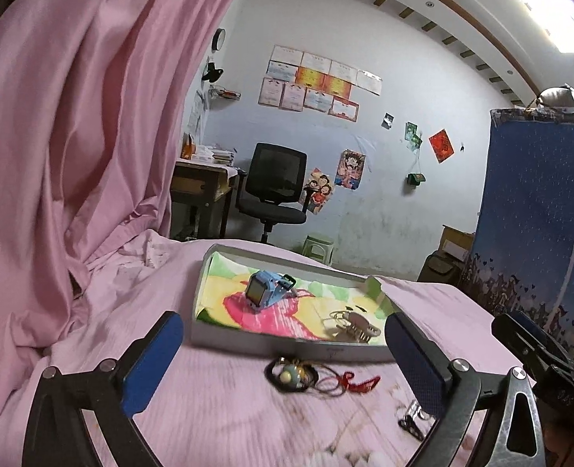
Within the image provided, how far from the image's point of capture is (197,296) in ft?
0.899

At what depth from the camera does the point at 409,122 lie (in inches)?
85.78

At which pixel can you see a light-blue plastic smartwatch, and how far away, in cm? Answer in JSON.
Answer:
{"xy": [266, 292], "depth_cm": 31.8}

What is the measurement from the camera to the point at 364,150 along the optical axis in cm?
219.8

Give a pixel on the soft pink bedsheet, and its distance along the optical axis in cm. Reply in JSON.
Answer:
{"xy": [217, 415], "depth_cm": 14.4}

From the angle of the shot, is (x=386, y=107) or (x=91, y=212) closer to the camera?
(x=91, y=212)

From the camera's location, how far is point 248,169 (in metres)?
2.085

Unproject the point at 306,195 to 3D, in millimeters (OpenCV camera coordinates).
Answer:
(162, -323, 2049)

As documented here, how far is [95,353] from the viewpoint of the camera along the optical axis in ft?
0.514

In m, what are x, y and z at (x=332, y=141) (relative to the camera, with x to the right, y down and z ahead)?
(0.423, -0.861, 2.141)

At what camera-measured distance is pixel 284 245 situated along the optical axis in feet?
7.577

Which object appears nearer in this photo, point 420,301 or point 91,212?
point 91,212

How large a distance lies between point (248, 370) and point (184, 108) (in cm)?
156.9

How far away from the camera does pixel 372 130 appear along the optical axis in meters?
2.158

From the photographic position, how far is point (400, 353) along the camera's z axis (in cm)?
8.4

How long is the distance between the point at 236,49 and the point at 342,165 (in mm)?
1550

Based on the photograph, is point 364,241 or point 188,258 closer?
point 188,258

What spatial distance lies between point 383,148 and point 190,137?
180.0cm

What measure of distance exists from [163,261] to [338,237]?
1.939m
